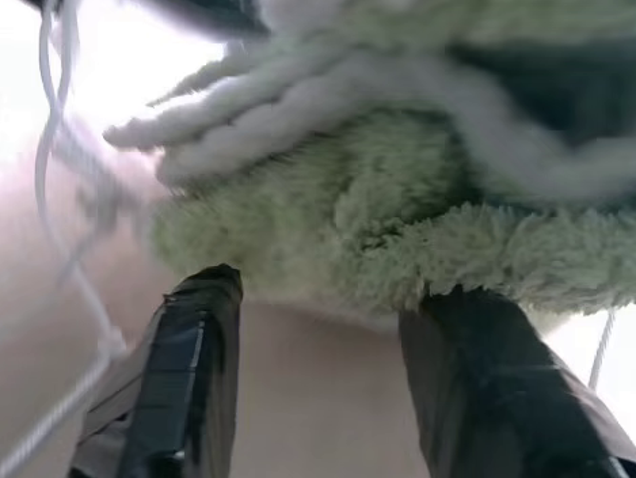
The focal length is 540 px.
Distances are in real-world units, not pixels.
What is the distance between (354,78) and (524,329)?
0.042 metres

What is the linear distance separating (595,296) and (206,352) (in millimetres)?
53

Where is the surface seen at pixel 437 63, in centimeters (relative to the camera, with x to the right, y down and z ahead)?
(1.6, -2.4, 7.5)

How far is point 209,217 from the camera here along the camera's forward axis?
3.70 inches

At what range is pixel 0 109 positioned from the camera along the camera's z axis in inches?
9.16

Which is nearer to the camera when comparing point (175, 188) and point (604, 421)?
point (604, 421)

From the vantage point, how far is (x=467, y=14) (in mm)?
66

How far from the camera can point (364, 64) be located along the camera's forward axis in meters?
0.079

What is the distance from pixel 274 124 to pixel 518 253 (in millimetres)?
43

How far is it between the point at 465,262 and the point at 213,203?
4.4 centimetres

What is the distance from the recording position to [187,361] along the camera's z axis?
0.064m

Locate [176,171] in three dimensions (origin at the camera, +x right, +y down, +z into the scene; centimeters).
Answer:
(-2.6, -1.2, 9.5)

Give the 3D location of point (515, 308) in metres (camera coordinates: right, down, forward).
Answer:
(0.026, 0.009, 0.074)

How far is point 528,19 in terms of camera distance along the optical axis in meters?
0.064

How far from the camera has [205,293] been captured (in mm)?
80

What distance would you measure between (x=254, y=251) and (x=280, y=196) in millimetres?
12

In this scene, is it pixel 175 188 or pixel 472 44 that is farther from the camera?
pixel 175 188

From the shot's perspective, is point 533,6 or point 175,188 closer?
point 533,6

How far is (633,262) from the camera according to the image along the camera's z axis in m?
0.073

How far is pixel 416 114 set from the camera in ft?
0.269
